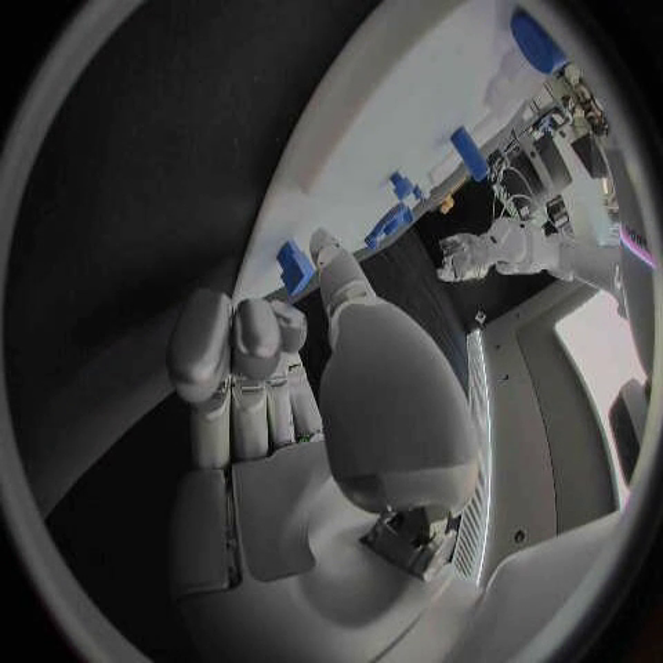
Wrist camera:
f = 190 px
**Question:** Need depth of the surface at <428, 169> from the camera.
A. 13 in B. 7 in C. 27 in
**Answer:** B

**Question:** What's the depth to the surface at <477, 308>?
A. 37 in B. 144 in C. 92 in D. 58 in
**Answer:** C

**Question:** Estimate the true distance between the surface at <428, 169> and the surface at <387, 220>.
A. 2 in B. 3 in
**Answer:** B

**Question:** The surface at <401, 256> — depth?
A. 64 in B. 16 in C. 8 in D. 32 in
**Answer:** A

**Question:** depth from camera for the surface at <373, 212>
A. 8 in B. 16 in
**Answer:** A

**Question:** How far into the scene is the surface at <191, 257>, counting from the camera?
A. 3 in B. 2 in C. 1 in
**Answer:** A

